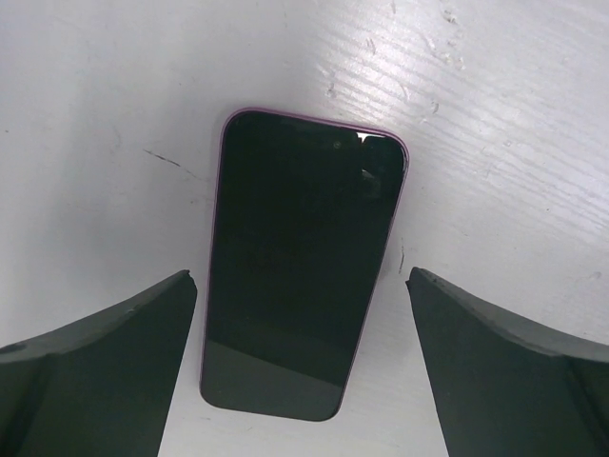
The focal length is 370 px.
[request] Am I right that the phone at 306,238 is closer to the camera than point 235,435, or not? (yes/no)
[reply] yes
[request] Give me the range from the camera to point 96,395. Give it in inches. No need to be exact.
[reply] 3 in
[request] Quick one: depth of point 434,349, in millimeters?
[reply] 122 mm
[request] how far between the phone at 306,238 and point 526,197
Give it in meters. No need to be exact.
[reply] 0.09 m
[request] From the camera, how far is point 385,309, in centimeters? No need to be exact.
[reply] 18 cm
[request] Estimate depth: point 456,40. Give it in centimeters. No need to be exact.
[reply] 13 cm
